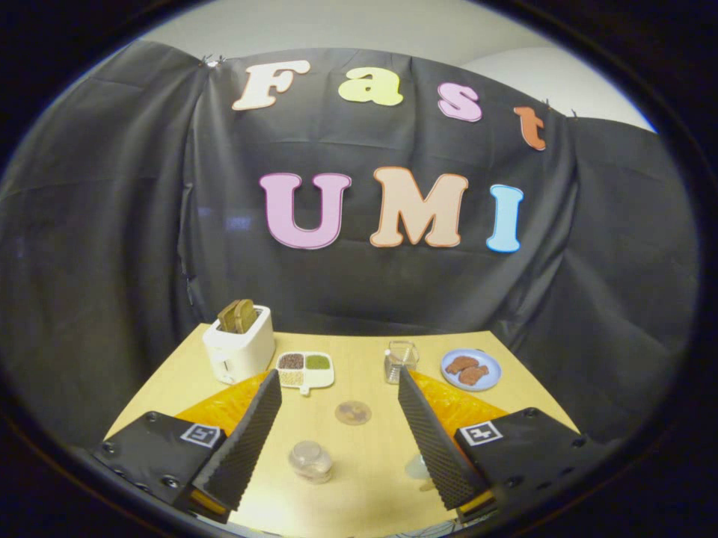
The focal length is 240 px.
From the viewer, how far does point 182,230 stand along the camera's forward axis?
0.75 metres

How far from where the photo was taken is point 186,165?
691 mm

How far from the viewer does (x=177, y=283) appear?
0.77m

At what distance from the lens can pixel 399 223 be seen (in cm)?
82.3

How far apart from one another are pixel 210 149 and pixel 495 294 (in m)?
1.30

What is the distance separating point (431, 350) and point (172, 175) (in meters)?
1.17

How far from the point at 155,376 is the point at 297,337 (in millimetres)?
476

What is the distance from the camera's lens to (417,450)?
35.0 centimetres

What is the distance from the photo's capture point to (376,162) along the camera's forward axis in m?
0.76

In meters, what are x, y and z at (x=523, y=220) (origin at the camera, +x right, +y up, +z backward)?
(0.696, 0.243, -0.846)

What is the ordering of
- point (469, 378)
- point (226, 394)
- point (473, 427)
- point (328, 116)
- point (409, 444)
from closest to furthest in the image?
point (473, 427) → point (226, 394) → point (409, 444) → point (469, 378) → point (328, 116)

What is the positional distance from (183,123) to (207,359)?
0.99 metres

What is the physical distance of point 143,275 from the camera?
638 millimetres

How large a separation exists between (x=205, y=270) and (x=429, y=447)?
96.9 cm

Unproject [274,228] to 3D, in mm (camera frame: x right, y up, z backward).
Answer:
(-289, 164, -802)

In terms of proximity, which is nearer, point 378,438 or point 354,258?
point 378,438

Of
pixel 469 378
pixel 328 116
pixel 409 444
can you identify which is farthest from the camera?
pixel 328 116

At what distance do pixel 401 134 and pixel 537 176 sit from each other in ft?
2.16

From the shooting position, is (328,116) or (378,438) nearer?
(378,438)

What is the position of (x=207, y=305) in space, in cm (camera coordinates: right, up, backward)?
(-61.2, -16.7, -84.8)

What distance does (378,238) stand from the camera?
83.2cm

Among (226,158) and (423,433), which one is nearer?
(423,433)

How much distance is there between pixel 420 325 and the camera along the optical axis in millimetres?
927
